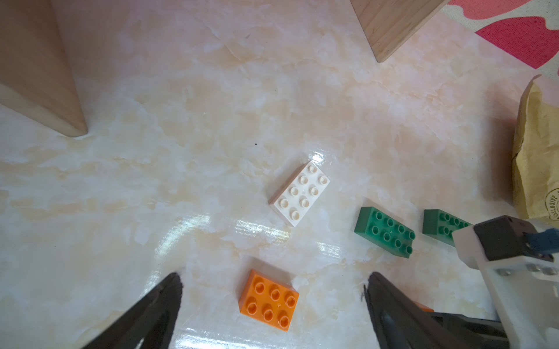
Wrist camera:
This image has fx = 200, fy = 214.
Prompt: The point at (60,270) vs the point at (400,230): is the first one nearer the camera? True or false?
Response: true

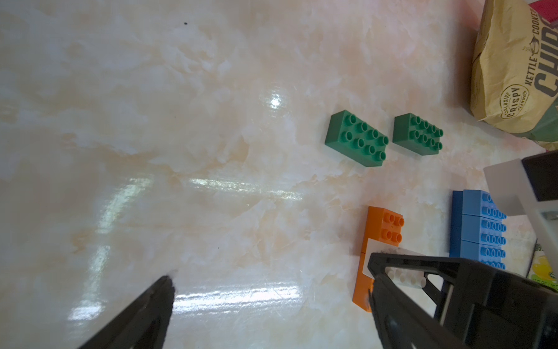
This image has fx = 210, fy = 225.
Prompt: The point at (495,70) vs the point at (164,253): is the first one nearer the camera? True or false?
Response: false

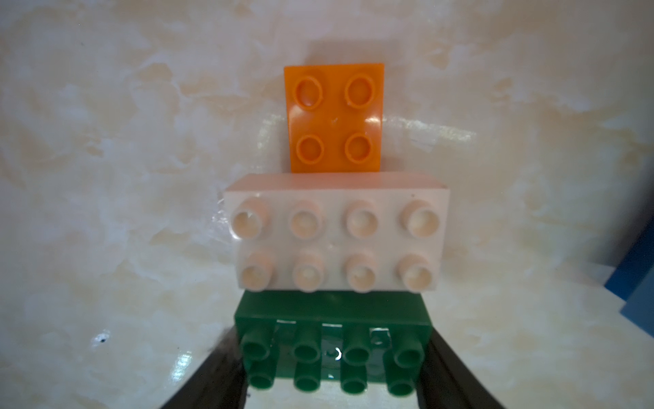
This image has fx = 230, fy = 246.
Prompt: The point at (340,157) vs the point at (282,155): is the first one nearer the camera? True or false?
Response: true

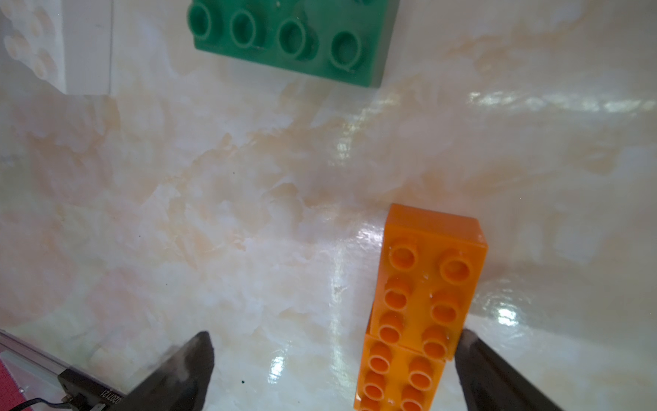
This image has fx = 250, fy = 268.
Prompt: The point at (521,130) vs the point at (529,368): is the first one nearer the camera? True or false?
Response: true

